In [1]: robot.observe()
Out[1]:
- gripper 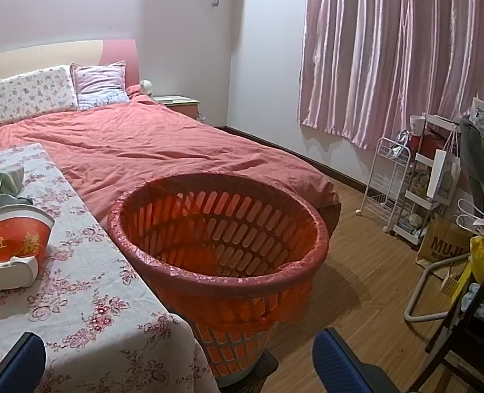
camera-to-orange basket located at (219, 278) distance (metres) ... 0.3
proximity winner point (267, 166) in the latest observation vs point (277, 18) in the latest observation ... point (267, 166) in the latest observation
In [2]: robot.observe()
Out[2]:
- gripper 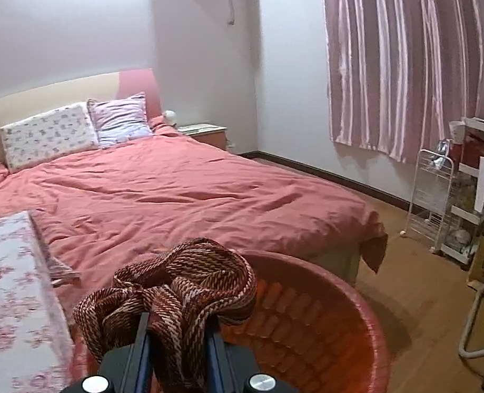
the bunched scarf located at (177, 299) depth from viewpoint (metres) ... 0.1
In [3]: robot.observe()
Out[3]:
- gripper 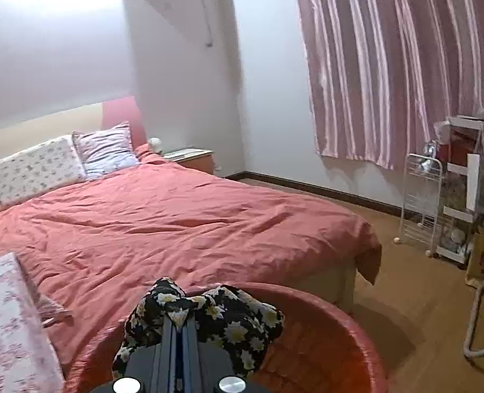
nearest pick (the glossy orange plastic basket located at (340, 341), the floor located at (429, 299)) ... glossy orange plastic basket
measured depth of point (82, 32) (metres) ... 2.1
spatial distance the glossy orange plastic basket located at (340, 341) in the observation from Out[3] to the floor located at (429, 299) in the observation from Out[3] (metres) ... 1.3
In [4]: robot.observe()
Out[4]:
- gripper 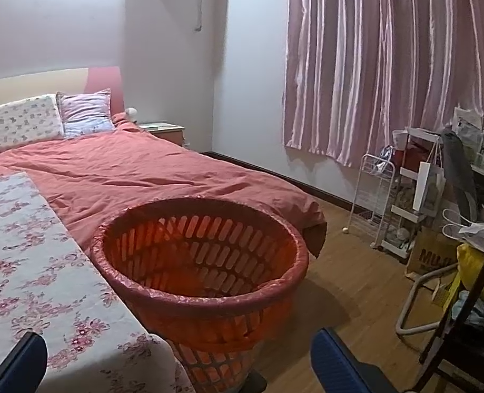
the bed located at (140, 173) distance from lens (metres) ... 1.4
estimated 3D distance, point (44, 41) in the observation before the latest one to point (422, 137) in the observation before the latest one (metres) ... 2.7
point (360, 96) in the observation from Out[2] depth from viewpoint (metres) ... 2.3
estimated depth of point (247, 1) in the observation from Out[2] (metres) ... 2.8
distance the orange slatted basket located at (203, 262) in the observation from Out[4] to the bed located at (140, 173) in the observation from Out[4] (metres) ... 1.0
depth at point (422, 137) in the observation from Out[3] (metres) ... 1.8
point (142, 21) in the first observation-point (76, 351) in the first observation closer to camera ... point (76, 351) in the first observation
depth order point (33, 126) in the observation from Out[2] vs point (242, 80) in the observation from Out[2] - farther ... point (242, 80) in the observation from Out[2]
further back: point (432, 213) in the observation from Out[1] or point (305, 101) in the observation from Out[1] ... point (305, 101) in the observation from Out[1]
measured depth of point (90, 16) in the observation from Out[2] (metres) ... 2.0
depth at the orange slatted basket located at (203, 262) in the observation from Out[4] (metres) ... 0.5
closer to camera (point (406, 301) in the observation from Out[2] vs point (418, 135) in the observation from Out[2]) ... point (406, 301) in the observation from Out[2]
